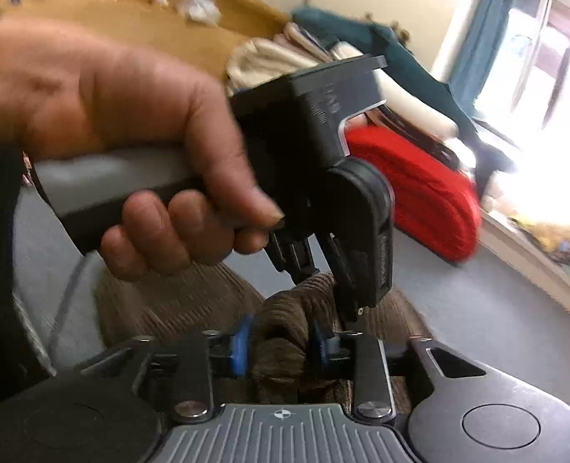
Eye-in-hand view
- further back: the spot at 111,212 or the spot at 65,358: the spot at 65,358
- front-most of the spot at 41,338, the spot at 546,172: the spot at 41,338
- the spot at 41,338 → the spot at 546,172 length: 2481 mm
